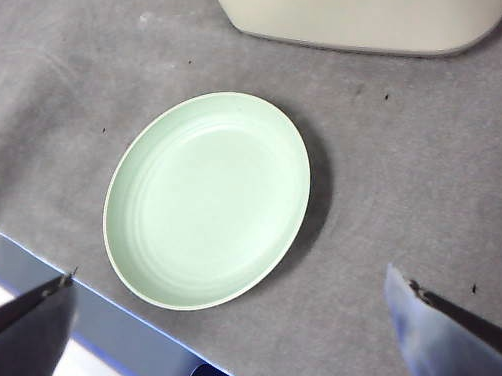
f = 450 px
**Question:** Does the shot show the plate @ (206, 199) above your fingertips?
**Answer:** yes

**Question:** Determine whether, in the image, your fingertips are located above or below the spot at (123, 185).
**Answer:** below

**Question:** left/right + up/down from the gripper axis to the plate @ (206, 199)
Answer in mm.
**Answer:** 26 to the left and 75 down

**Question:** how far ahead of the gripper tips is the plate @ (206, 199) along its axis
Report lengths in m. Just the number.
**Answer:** 0.263

